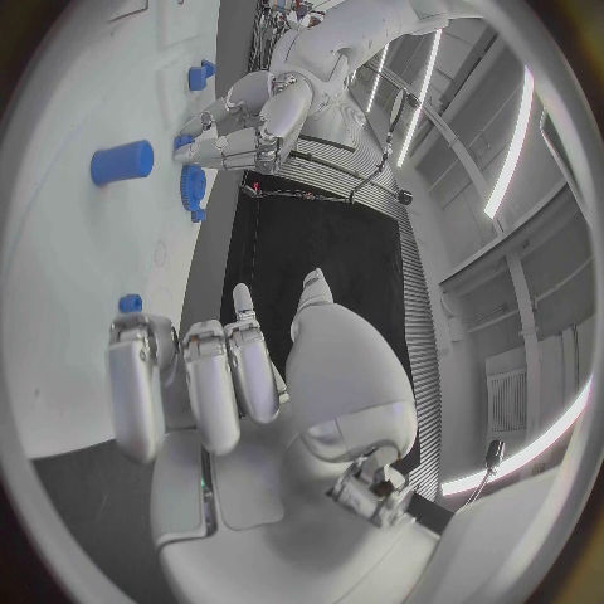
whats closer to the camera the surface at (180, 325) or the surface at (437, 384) the surface at (180, 325)
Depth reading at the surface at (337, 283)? 94.7 cm
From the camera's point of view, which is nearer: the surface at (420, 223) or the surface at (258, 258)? the surface at (258, 258)
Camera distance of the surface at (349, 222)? 103.3 cm
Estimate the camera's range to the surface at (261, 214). 88.8 cm
